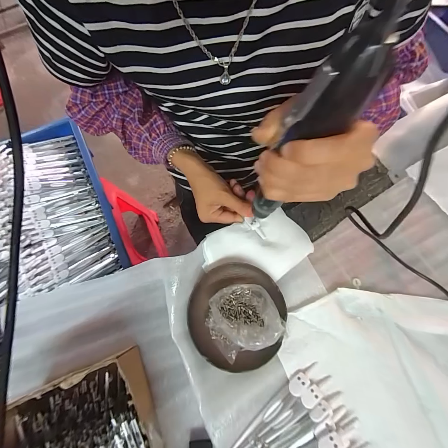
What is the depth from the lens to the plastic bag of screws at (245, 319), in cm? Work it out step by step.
Edge pixels: (210, 334), (274, 302)
Physical span across the view ≈ 8.3 cm
Apparent span = √((274 - 210)² + (334 - 302)²) = 72 px
Focal length ≈ 240 px
Depth = focal length · physical span / apparent span = 240 · 8.3 / 72 = 27.7 cm
